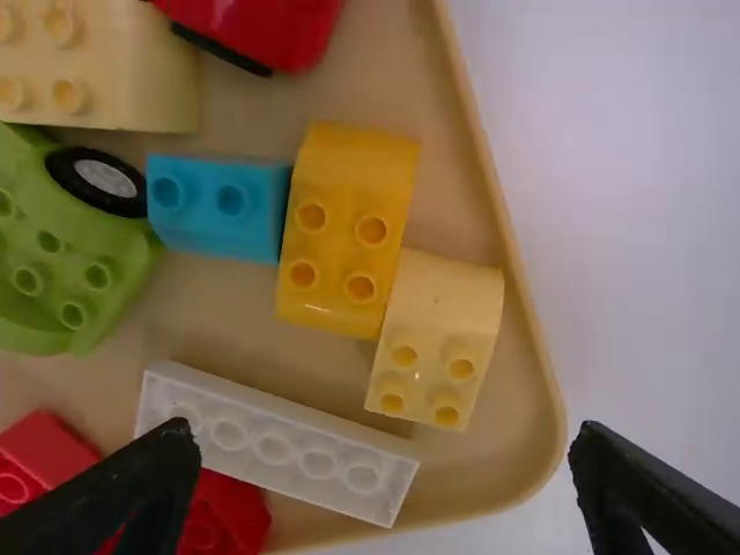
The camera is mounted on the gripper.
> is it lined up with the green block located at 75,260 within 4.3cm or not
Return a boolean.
false
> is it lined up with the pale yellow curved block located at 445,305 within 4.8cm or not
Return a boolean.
true
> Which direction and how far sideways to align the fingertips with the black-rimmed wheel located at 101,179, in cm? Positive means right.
-8.1
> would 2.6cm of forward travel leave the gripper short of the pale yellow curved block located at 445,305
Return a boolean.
true
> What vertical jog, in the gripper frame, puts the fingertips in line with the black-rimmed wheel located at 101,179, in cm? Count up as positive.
4.2
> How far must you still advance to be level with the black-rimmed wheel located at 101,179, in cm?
5.9
